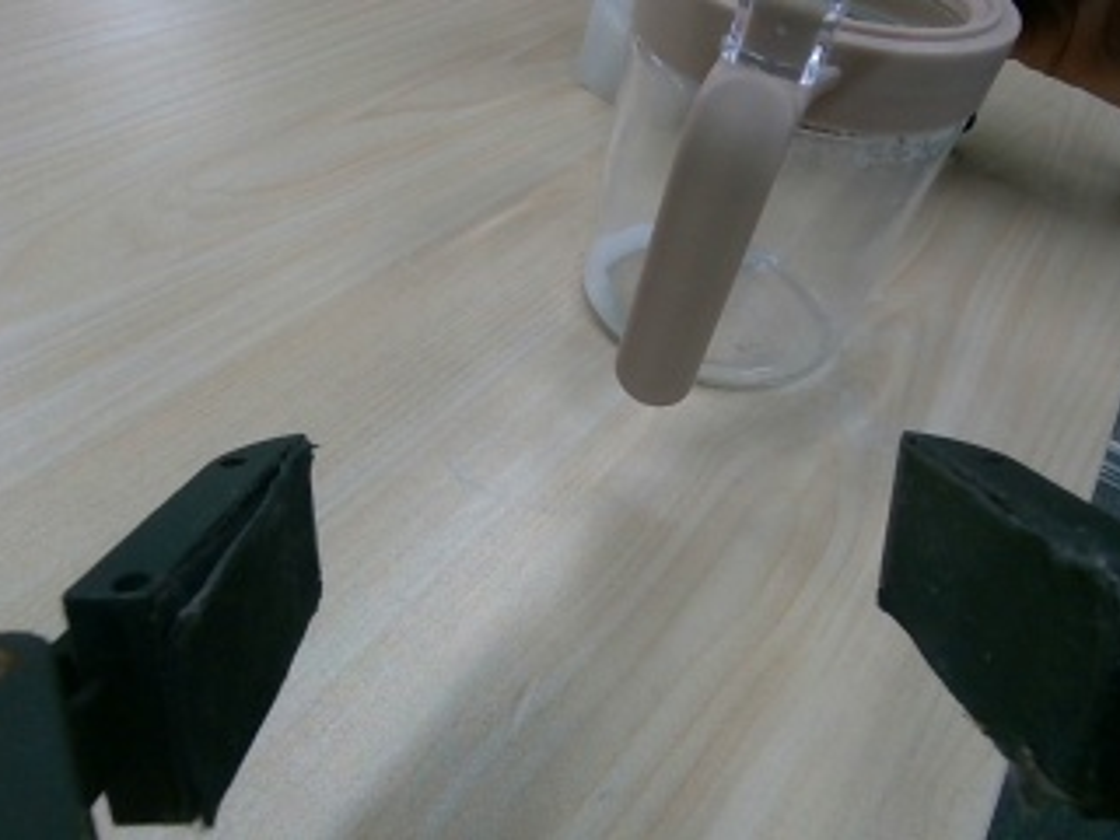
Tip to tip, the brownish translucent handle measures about sixty-seven millimetres.
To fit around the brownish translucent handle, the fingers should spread seventeen millimetres.
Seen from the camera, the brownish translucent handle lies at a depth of one hundred twenty-seven millimetres.
